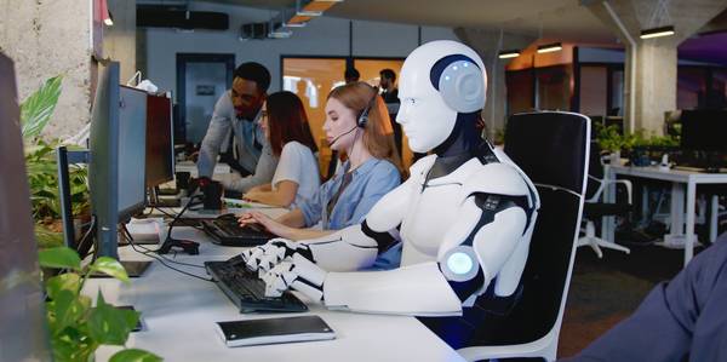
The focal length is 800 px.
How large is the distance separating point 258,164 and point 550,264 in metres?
2.89

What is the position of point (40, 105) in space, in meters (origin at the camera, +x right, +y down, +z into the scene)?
(-0.63, -0.15, 1.55)

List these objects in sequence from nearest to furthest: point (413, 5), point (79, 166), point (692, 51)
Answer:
point (79, 166) < point (413, 5) < point (692, 51)

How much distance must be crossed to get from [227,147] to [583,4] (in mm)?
7680

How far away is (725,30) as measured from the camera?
14852 mm

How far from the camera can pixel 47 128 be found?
2.80 meters

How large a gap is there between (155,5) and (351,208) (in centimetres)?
1246

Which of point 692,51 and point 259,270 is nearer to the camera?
point 259,270

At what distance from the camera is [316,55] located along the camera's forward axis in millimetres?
15328

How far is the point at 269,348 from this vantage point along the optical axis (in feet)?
4.57

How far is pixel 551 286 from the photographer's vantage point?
2.15 metres

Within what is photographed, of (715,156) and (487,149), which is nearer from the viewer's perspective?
(487,149)

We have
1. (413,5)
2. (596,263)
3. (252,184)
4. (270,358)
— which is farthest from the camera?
(413,5)

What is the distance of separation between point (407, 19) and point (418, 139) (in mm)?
13321

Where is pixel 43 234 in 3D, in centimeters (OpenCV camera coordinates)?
(-59, 10, 147)

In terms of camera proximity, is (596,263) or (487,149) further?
(596,263)

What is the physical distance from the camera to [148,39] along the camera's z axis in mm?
14594

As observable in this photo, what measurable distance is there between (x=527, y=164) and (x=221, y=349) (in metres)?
1.26

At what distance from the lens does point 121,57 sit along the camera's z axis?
185 inches

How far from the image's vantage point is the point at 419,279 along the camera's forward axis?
1.72m

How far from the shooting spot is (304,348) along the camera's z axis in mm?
1390

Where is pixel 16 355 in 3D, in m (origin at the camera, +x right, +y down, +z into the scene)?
(-0.22, 0.11, 0.50)

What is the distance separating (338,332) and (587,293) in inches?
170
